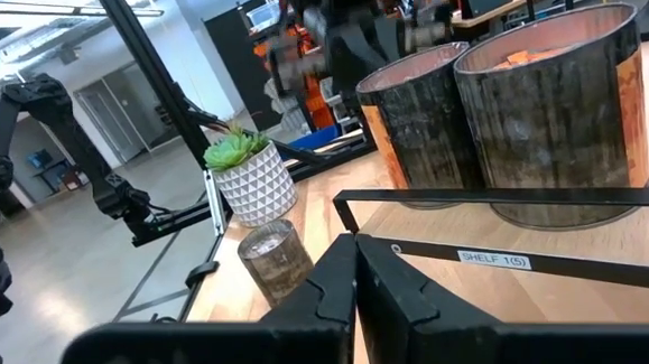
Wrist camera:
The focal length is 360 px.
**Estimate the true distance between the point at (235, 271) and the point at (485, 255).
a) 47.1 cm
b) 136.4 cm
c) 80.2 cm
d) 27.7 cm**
a

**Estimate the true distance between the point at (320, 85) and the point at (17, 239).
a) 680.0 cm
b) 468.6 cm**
a

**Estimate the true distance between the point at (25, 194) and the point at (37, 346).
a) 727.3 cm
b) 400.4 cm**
b

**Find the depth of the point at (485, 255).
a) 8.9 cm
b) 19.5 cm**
b

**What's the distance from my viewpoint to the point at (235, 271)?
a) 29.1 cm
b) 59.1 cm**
b

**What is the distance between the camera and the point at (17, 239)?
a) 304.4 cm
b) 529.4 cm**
b

